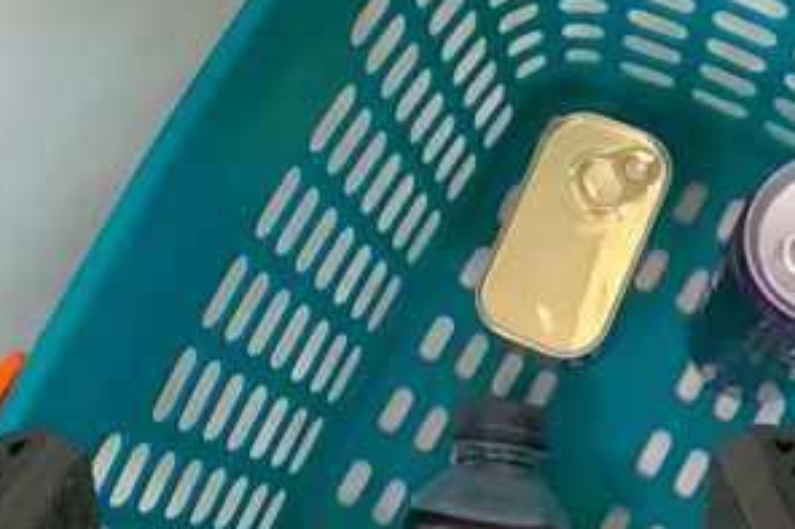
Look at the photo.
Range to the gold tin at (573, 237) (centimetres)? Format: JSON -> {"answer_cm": 42.7}
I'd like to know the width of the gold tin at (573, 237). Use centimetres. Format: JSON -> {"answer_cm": 5.3}
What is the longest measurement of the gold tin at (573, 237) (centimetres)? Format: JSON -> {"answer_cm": 10.1}
